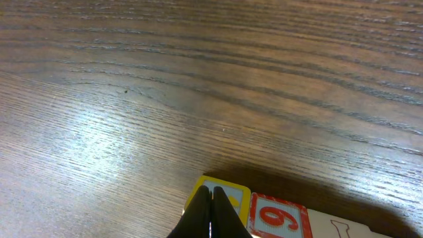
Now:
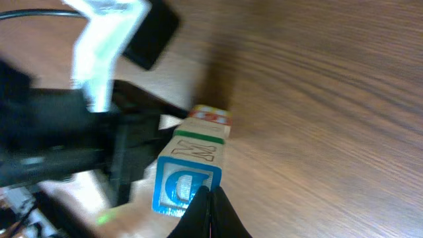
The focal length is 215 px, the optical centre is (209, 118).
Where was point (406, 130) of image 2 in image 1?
[391, 131]
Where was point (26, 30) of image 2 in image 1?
out of view
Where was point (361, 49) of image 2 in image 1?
[300, 12]
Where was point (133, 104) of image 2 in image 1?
out of view
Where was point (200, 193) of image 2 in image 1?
on the gripper
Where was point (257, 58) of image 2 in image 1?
[143, 60]
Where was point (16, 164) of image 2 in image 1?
out of view
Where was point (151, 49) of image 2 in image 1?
moved
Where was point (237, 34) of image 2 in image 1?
[100, 26]
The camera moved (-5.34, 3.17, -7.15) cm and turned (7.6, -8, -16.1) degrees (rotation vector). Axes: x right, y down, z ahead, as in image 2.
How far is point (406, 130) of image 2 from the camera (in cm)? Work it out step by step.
Match in image 1: (391, 131)
Lens distortion: small
With the camera's turn undone = (391, 131) rotated by (-7.6, 8, 16.1) degrees = (440, 228)
Shift in y = 228 - 130 = 98 px
Pixels from centre = 228 - 118 = 110 px
Depth = (focal length * move down - pixels from centre * move ahead) / shift = (215 * 3.17 - 110 * (-7.15)) / 98 = (681.55 - (-786.5)) / 98 = 1468.05 / 98 = 15.0 cm
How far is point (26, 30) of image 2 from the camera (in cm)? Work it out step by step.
Match in image 1: out of view, so can't triangulate
Estimated depth: about 35.3 cm
